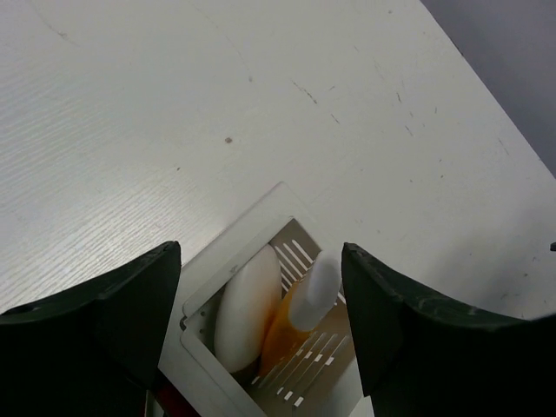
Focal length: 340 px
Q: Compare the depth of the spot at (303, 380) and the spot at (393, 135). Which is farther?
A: spot at (393, 135)
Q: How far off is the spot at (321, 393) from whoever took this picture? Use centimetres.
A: 16.5
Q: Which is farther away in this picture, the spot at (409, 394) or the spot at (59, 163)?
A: spot at (59, 163)
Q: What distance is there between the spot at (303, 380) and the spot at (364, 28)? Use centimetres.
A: 41.4
